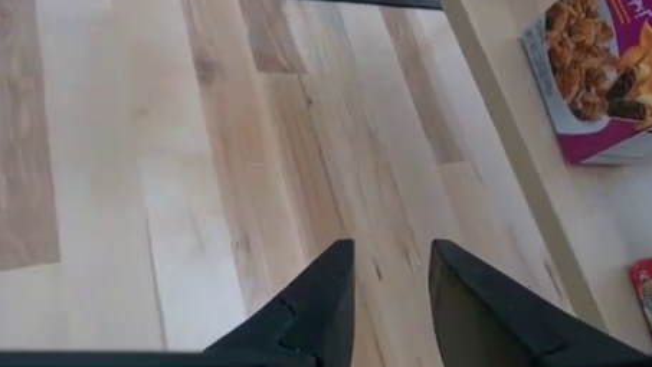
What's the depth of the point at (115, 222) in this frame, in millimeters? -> roughly 261mm
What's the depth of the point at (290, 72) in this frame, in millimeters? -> roughly 352mm
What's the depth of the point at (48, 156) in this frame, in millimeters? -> roughly 260mm
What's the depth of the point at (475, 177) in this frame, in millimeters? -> roughly 386mm
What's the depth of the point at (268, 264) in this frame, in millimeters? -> roughly 287mm
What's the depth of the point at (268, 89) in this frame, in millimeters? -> roughly 337mm
